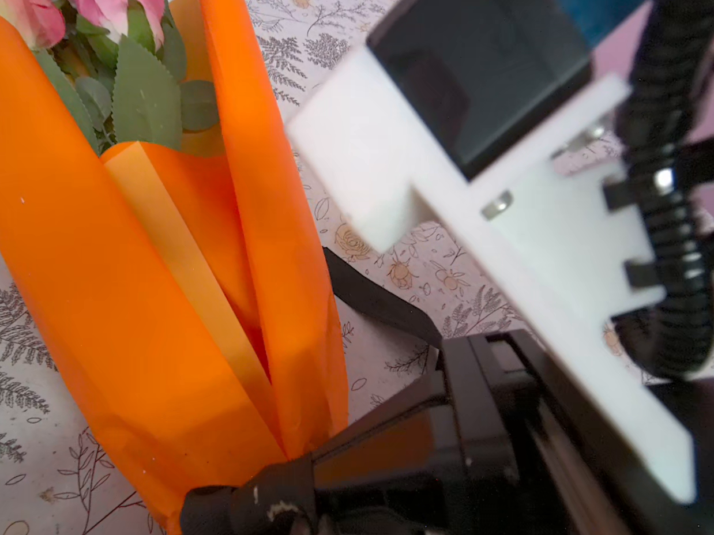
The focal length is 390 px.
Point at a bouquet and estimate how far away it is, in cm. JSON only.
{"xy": [188, 168], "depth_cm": 18.7}
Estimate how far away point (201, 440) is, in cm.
14.8
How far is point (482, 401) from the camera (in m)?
0.088
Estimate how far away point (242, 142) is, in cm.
17.0
